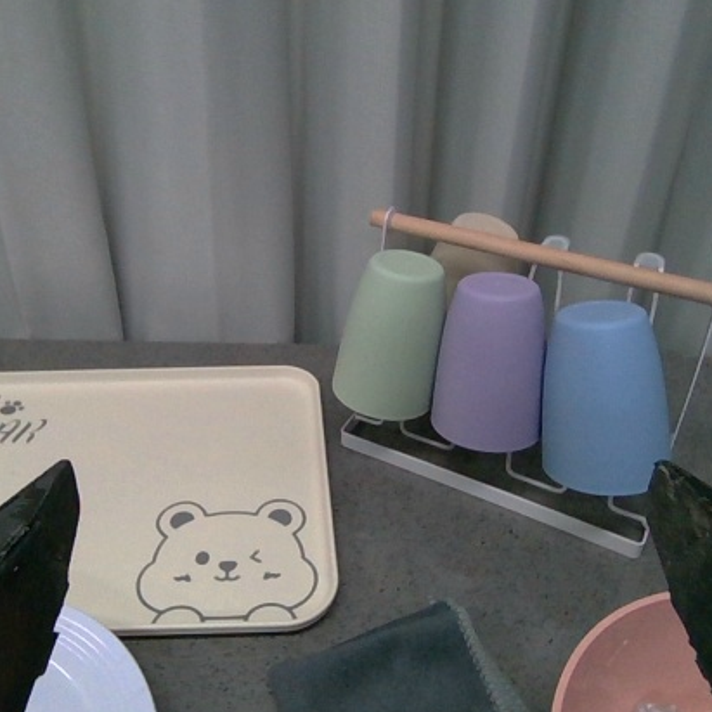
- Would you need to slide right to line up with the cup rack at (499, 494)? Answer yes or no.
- yes
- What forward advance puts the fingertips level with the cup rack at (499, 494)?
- 298 mm
